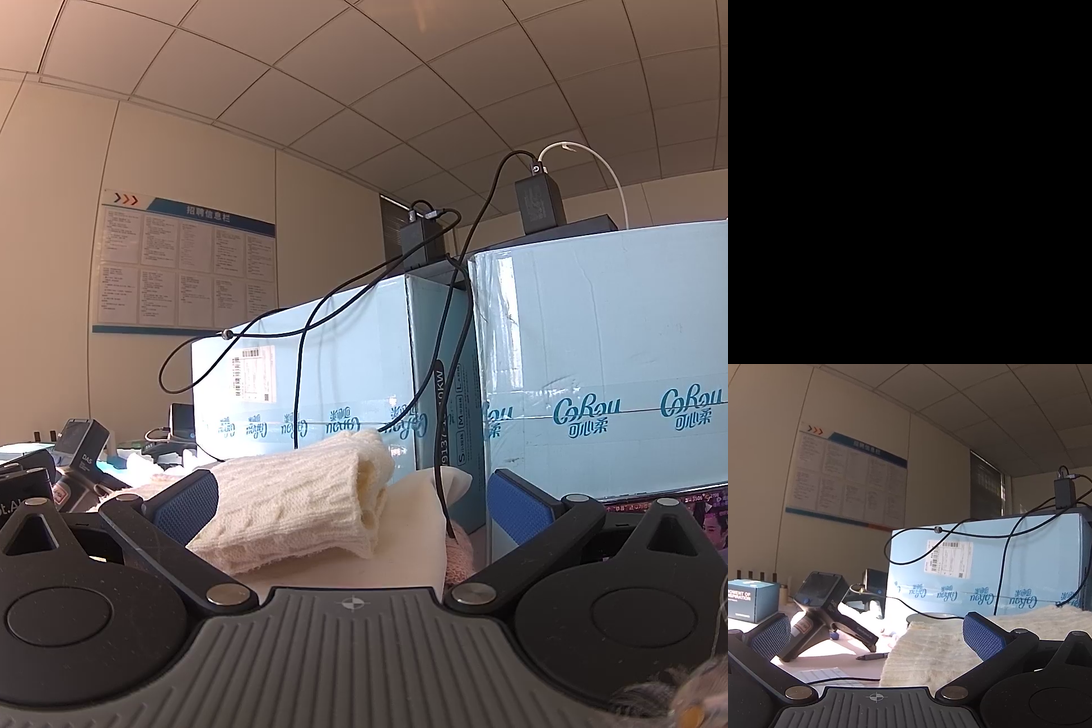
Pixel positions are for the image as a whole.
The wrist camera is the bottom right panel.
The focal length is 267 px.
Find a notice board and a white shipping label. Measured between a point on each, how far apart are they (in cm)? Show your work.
Notice board: at (848, 479), depth ~ 222.1 cm
White shipping label: at (948, 559), depth ~ 54.5 cm
Offset in the image plane ~ 75.4 cm
Depth offset = 222.1 - 54.5 = 167.6 cm
Distance = sqrt(offset in the image plane**2 + depth offset**2) = sqrt(75.4**2 + 167.6**2) = 183.8 cm
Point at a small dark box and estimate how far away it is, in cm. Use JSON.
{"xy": [748, 601], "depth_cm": 61.0}
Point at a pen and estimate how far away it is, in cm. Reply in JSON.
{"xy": [873, 656], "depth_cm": 46.9}
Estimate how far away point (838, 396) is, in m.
2.135
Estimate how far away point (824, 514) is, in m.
2.082
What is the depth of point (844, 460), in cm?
219.7
